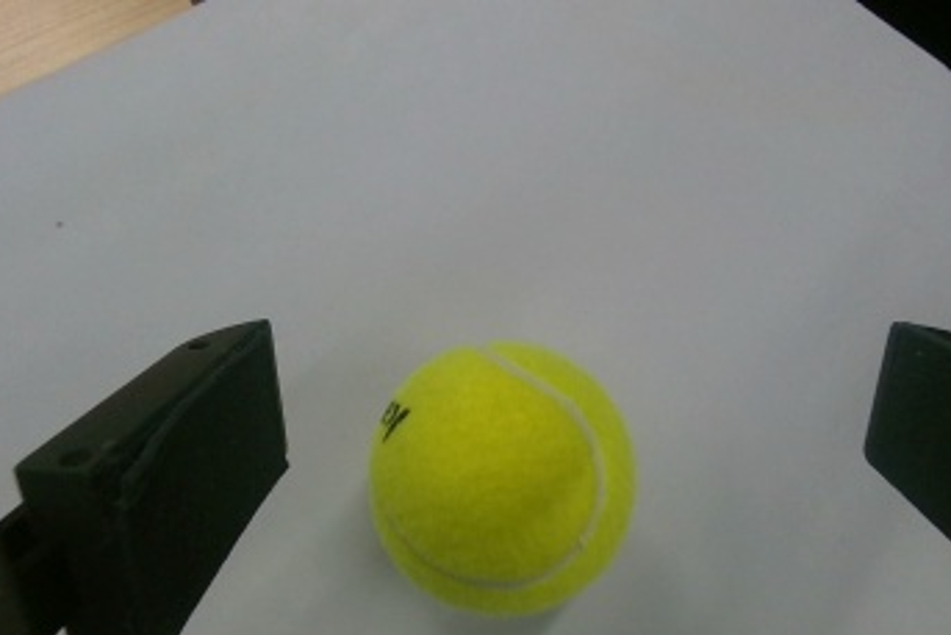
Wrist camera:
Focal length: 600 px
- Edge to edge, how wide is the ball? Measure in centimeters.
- 6.0cm.
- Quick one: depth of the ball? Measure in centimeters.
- 12.0cm.
